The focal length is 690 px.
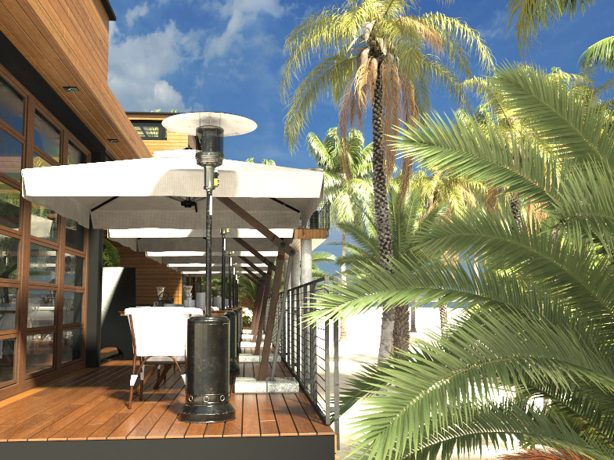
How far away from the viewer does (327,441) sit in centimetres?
435

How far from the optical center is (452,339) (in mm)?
6463

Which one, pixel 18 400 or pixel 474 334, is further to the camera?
pixel 18 400

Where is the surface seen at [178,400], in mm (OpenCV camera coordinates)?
(-1094, 1446, 5883)

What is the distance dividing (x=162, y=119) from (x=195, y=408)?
19.2m

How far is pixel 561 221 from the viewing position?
2.66m

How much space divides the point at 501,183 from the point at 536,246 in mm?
1404

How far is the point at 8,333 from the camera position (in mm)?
6086

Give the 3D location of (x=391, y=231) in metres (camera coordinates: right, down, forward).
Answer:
(2.65, 0.06, 21.89)

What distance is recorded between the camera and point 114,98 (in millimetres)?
8280

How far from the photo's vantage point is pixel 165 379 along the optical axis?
743cm

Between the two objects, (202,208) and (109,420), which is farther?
(202,208)

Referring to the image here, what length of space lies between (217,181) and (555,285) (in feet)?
8.36

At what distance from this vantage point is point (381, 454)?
116 inches

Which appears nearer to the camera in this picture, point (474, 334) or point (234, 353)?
point (474, 334)

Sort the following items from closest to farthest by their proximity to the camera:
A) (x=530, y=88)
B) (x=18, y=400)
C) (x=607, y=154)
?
(x=607, y=154), (x=530, y=88), (x=18, y=400)

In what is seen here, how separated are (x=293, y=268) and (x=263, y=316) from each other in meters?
18.8

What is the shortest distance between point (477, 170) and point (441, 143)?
26 centimetres

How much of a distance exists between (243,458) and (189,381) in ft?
2.56

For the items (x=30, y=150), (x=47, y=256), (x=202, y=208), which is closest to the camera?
(x=30, y=150)

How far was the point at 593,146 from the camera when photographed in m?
4.81

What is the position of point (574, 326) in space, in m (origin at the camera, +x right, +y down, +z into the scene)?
(1.71, 0.62, 4.45)

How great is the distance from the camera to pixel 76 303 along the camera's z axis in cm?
858
